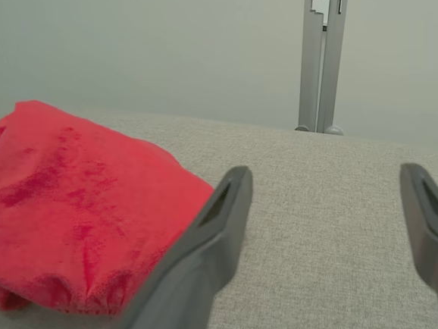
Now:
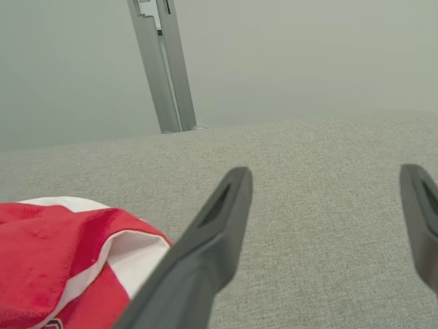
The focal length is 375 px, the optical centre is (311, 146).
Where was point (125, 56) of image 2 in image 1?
[286, 47]
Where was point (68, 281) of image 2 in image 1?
moved
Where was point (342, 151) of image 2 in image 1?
out of view
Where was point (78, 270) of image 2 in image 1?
moved
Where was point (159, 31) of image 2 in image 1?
[324, 28]
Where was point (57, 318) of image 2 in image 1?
moved
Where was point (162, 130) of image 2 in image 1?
[299, 123]
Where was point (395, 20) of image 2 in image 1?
out of view
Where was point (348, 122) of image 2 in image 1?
out of view
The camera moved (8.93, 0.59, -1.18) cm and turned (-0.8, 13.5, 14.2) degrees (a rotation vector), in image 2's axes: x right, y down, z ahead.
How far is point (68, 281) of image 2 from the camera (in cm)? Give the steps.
Same point in image 1: it moved, so can't triangulate
Depth by eye ≈ 22.1 cm
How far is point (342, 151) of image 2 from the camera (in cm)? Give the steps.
Same point in image 1: out of view, so can't triangulate
Depth by eye ≈ 42.6 cm
